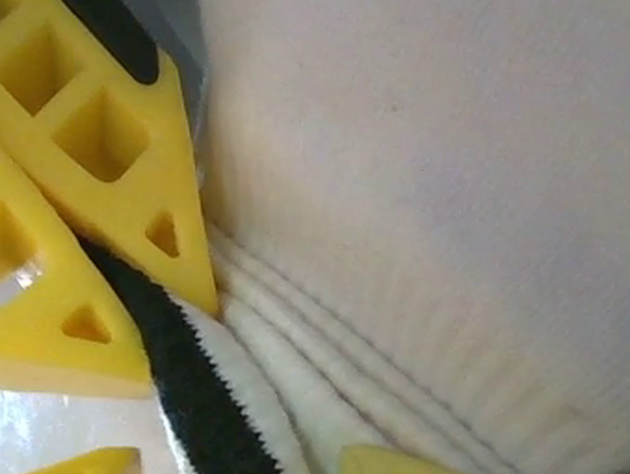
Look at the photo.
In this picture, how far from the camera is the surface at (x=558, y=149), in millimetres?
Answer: roughly 85 mm
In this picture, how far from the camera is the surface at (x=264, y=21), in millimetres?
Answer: roughly 103 mm
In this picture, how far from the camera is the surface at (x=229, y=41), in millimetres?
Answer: roughly 108 mm
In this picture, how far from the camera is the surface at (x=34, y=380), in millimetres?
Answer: roughly 96 mm
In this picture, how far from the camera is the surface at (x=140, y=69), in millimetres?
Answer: roughly 99 mm
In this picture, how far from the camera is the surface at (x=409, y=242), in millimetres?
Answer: roughly 94 mm
